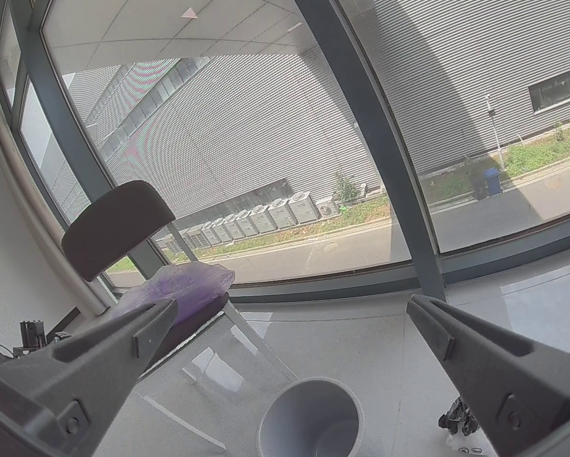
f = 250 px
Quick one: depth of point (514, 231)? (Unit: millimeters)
The camera is 644 mm from point (514, 231).
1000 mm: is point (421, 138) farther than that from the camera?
no
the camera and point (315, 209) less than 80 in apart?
yes
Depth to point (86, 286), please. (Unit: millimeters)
About 2024 mm.
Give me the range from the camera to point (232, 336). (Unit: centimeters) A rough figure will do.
Point (232, 336) sits about 113 cm away.
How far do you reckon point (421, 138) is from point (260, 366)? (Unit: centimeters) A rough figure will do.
Best guess: 95 cm.
